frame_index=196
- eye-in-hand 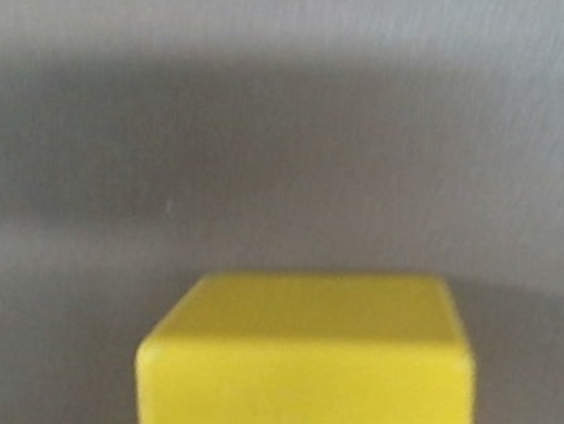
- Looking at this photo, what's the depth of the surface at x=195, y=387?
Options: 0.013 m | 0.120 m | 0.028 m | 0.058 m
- 0.120 m
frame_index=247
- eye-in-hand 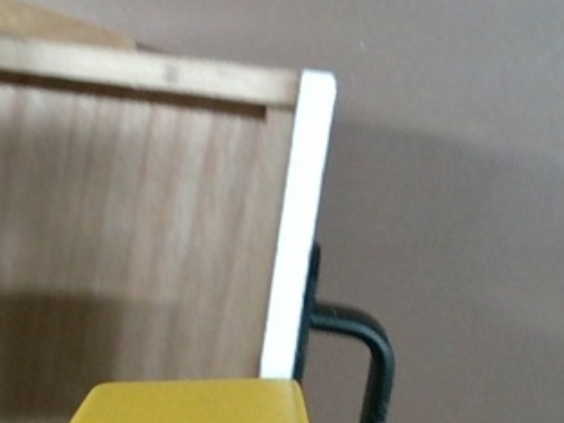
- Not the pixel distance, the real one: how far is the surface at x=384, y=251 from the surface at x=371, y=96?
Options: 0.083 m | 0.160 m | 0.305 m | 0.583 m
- 0.083 m
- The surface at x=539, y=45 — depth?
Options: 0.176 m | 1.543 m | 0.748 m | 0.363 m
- 0.363 m
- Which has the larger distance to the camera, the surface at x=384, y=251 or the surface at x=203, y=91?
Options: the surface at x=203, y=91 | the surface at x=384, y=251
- the surface at x=384, y=251
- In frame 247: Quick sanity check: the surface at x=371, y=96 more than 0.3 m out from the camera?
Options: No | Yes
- Yes
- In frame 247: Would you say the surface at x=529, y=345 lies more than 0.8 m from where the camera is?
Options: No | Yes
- No
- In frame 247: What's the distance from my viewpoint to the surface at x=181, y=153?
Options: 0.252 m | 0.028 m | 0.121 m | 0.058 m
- 0.252 m
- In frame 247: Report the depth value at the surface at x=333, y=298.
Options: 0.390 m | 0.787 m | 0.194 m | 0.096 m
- 0.390 m
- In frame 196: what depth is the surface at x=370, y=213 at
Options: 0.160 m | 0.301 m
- 0.160 m
